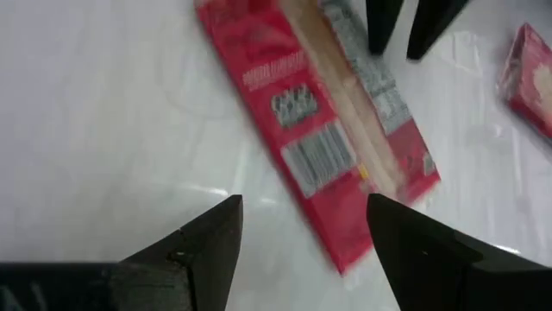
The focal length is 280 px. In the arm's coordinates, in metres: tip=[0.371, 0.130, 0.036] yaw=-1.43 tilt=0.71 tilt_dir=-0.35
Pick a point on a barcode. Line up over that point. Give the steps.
Barcode: pixel (319, 155)
Going straight down, the gripper lands at: (270, 210)
Offset right in the picture ≈ 0.024 m
Offset up in the picture ≈ 0.029 m
Picture right, in the arm's axes = (cos(yaw), sin(yaw)) = (cos(-1.43), sin(-1.43)) = (0.140, -0.990)
Picture up, in the arm's axes = (-sin(yaw), cos(yaw)) = (0.990, 0.140)
Move = offset right · picture right + offset up · picture up = 0.024 · (0.140, -0.990) + 0.029 · (0.990, 0.140) = (0.032, -0.020) m
Goal = tip + move = (0.371, 0.130) + (0.032, -0.020) = (0.403, 0.110) m
Distance to move = √(0.032² + (-0.020)²) = 0.038 m
Lined up to begin with (within 0.02 m)? 0.038 ≥ 0.02, so no
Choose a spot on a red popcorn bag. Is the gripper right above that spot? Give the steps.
Red popcorn bag: pixel (526, 79)
Going straight down, the gripper lands at: (270, 210)
Offset right in the picture ≈ 0.277 m
Offset up in the picture ≈ 0.137 m
Picture right, in the arm's axes = (cos(yaw), sin(yaw)) = (cos(-1.43), sin(-1.43)) = (0.140, -0.990)
Picture up, in the arm's axes = (-sin(yaw), cos(yaw)) = (0.990, 0.140)
Move = offset right · picture right + offset up · picture up = 0.277 · (0.140, -0.990) + 0.137 · (0.990, 0.140) = (0.174, -0.255) m
Goal = tip + move = (0.371, 0.130) + (0.174, -0.255) = (0.545, -0.125) m
Distance to move = √(0.174² + (-0.255)²) = 0.309 m
Lined up (within 0.02 m)? 0.309 ≥ 0.02, so no
